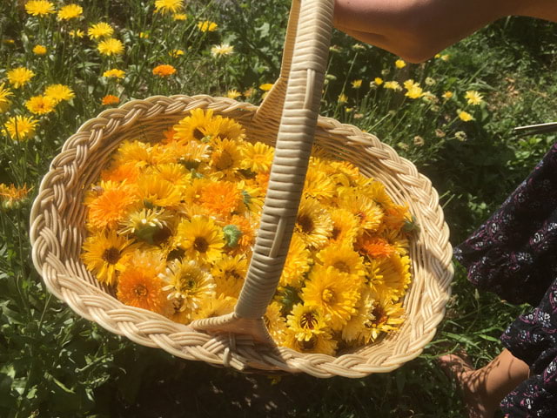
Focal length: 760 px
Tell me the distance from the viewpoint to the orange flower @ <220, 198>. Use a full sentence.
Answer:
From where the picture was taken, the orange flower @ <220, 198> is about 770 mm away.
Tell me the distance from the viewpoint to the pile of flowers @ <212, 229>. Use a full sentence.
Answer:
From where the picture was taken, the pile of flowers @ <212, 229> is about 739 mm away.
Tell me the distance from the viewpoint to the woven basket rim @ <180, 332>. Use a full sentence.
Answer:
From where the picture was taken, the woven basket rim @ <180, 332> is about 648 mm away.
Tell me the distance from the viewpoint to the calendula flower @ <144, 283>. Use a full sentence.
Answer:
From where the picture was taken, the calendula flower @ <144, 283> is about 705 mm away.
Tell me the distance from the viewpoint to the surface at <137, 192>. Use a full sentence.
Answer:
From where the picture was taken, the surface at <137, 192> is about 751 mm away.
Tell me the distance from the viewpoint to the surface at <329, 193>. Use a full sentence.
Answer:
From where the picture was taken, the surface at <329, 193> is about 816 mm away.
